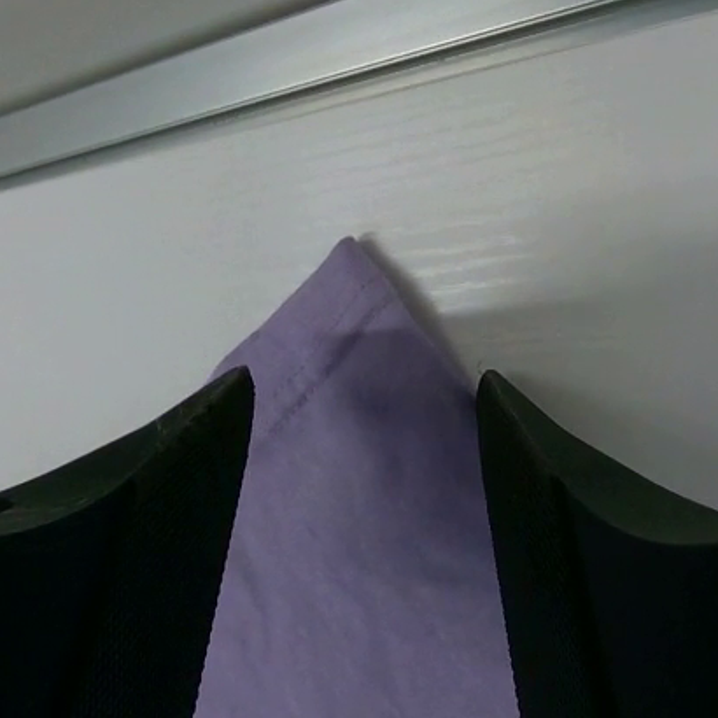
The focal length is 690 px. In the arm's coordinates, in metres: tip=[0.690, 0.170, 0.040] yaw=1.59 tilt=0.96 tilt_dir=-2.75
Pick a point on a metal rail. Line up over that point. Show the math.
Metal rail: at (393, 30)
Spot straight below the gripper: (387, 378)
Error right in the image ~ 0.003 m
Error up in the image ~ 0.079 m
Image right, in the arm's axes = (cos(yaw), sin(yaw)) = (cos(1.59), sin(1.59)) = (-0.019, 1.000)
Image up, in the arm's axes = (-sin(yaw), cos(yaw)) = (-1.000, -0.019)
Move = error right * image right + error up * image up = 0.003 * (-0.019, 1.000) + 0.079 * (-1.000, -0.019) = (-0.079, 0.001) m
Goal = tip + move = (0.690, 0.170) + (-0.079, 0.001) = (0.611, 0.171) m
Distance to move = sqrt((-0.079)**2 + 0.001**2) = 0.079 m
Lined up already (within 0.02 m)? 0.079 >= 0.02, so no
